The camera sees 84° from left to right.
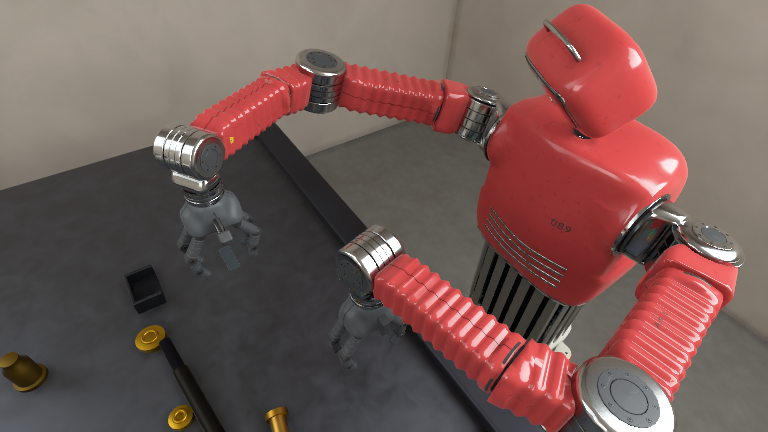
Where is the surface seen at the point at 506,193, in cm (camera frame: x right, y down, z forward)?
(25.2, -4.6, 87.9)

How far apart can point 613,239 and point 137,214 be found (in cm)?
107.3

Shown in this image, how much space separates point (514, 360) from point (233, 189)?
3.029ft

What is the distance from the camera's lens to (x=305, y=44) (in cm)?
209.8

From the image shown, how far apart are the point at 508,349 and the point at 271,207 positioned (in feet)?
2.63

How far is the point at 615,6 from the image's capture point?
1.77m

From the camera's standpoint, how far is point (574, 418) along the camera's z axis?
0.43 metres

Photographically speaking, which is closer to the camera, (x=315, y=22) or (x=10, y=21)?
(x=10, y=21)

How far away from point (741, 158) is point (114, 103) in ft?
8.12

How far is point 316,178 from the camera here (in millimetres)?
1156

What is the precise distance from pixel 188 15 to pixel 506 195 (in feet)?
5.07

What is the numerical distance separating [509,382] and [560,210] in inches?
16.42

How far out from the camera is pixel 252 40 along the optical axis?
1937 mm

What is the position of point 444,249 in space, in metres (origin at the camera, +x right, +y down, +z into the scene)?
(0.293, 0.162, 2.070)

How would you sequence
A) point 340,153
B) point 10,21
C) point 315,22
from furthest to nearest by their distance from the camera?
point 340,153
point 315,22
point 10,21

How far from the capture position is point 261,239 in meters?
1.04

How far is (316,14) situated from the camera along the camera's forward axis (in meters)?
2.04

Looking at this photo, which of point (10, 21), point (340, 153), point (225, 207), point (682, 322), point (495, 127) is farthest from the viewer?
point (340, 153)

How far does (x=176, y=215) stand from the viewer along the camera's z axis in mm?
1087

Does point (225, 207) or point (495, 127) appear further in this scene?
point (495, 127)

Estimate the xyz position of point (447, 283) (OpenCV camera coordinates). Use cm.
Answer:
(7.9, 8.4, 53.0)

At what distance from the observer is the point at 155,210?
109.7 cm

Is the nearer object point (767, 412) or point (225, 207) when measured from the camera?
point (225, 207)
